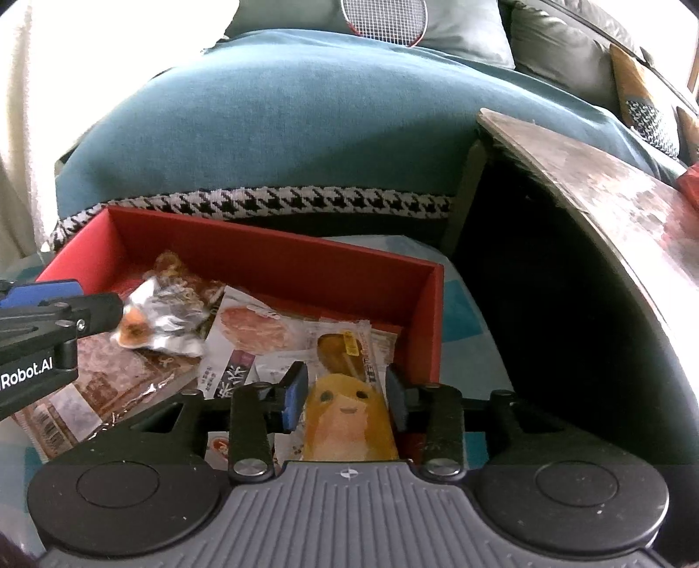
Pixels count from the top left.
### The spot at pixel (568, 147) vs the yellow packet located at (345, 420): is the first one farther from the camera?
Yes

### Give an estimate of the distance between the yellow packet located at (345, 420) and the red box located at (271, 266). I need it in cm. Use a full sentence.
The yellow packet located at (345, 420) and the red box located at (271, 266) sit about 13.3 cm from each other.

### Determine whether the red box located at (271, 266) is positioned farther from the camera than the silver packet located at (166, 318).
Yes

